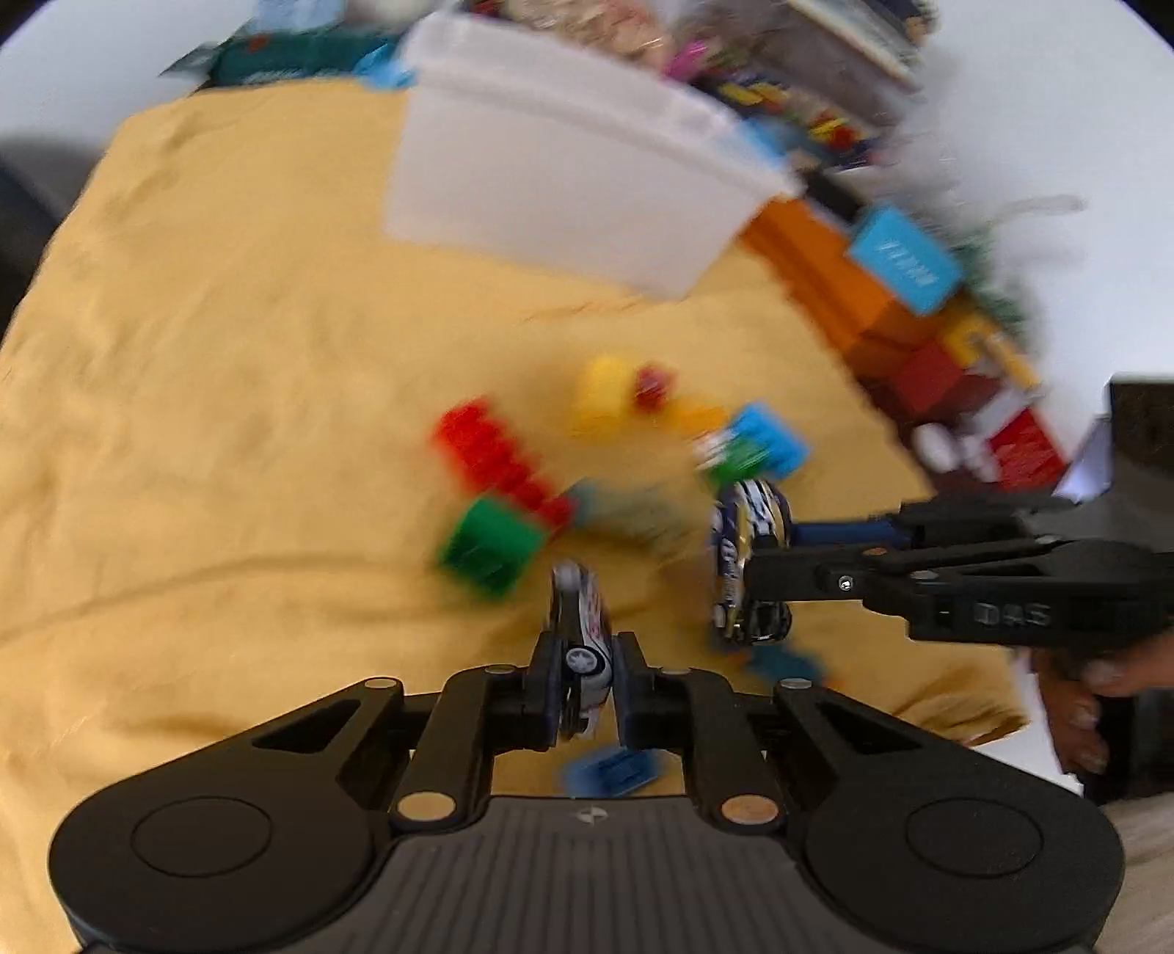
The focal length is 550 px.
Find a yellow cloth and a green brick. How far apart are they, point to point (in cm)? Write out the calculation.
Yellow cloth: at (220, 368), depth ≈ 20.7 cm
Green brick: at (488, 544), depth ≈ 19.7 cm
Offset in the image plane ≈ 15.6 cm
Depth offset = 20.7 - 19.7 = 1.0 cm
Distance = √(offset in the image plane² + depth offset²) = √(15.6² + 1.0²) = 15.6 cm
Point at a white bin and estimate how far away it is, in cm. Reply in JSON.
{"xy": [565, 162], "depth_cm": 28.3}
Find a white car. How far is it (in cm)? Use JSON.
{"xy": [583, 639], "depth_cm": 14.0}
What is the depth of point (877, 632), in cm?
28.8
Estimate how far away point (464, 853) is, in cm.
4.9
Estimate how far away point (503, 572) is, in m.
0.204
